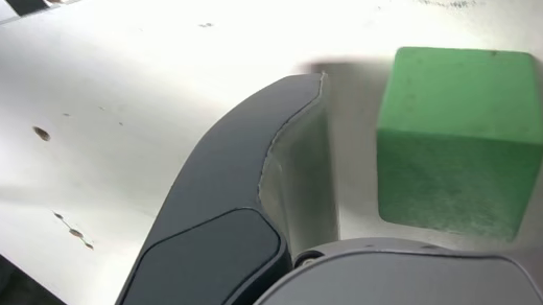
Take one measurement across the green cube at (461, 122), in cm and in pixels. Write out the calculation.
Real span: about 5.4 cm
Endpoints: (454, 232), (467, 50)
Span in the image = sqrt((467 - 454)^2 + (232 - 50)^2) = 182 px
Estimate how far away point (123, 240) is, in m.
0.29
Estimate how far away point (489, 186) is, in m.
0.10
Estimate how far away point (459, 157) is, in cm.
10.2
